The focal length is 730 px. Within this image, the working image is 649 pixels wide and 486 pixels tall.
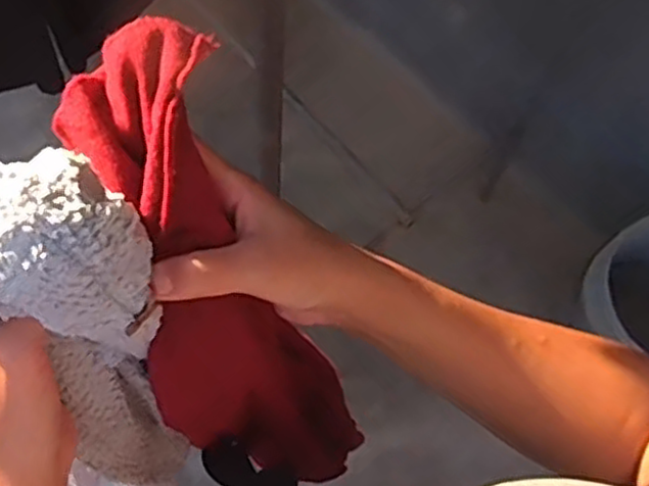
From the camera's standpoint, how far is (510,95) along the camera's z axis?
1731 mm

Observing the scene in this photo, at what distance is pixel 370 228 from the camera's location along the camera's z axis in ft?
5.39

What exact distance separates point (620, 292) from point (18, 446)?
1235mm

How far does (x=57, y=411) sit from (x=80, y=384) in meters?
0.04

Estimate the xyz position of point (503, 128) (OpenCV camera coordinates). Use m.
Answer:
(0.402, -0.264, 1.804)

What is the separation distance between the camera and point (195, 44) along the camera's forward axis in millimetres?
352

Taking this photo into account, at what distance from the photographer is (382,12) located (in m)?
1.83

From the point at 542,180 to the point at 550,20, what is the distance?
401mm

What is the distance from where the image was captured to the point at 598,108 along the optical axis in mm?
1582

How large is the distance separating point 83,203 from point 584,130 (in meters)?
1.52

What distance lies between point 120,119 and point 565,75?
1391mm

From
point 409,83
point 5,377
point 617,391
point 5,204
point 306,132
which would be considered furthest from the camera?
point 409,83

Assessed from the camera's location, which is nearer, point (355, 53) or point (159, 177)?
point (159, 177)

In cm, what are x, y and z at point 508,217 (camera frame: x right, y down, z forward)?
(44.5, -5.9, 192.7)

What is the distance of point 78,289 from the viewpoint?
0.28 m

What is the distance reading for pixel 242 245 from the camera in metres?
0.37

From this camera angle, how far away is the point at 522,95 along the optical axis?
1712 mm

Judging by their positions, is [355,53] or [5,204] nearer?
[5,204]

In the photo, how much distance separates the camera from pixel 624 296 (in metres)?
1.36

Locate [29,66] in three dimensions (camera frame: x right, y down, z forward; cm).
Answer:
(-49.4, -29.5, 117.9)

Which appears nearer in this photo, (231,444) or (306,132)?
(231,444)

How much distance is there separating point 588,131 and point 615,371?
1300 millimetres

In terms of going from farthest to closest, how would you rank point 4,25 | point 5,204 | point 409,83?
point 409,83
point 4,25
point 5,204
